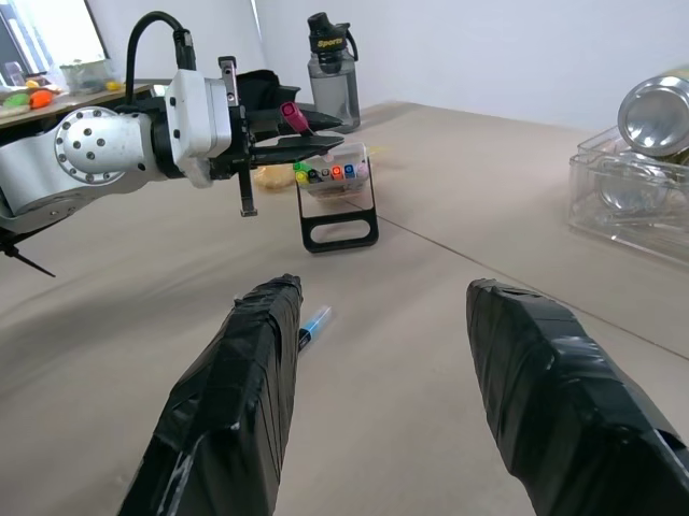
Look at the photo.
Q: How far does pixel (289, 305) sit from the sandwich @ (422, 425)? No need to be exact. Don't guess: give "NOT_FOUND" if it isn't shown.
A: NOT_FOUND
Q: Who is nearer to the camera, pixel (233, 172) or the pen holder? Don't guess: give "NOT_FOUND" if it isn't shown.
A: pixel (233, 172)
